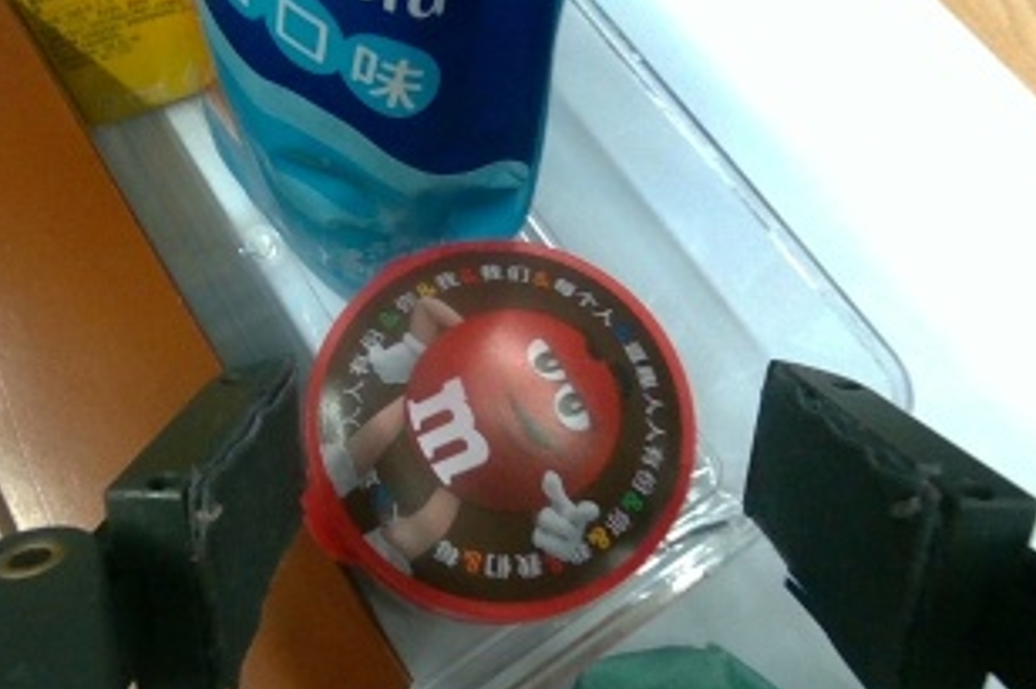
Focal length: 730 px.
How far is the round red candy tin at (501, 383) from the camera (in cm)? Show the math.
True size ≈ 6.3 cm
Endpoints: (501, 243), (501, 620)
Size in pixels = 620 − 243 = 377 px
Distance from the camera = focal length × true size ÷ size in pixels = 730 × 6.3 ÷ 377 = 12.2 cm
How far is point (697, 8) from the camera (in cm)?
25.8
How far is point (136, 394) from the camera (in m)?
0.13
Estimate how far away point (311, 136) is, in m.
0.13
